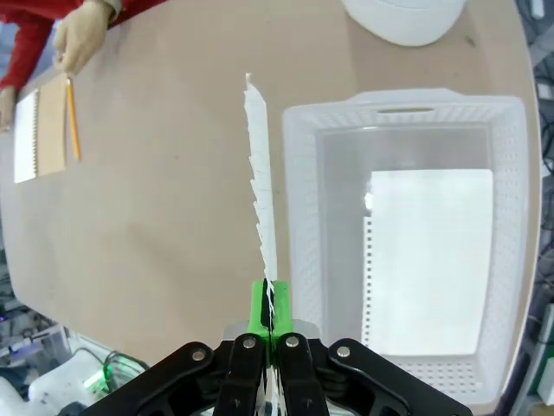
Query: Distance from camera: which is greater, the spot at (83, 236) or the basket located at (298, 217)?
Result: spot at (83, 236)
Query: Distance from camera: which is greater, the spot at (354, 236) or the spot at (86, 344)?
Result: spot at (86, 344)
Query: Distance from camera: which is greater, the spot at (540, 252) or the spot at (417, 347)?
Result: spot at (540, 252)
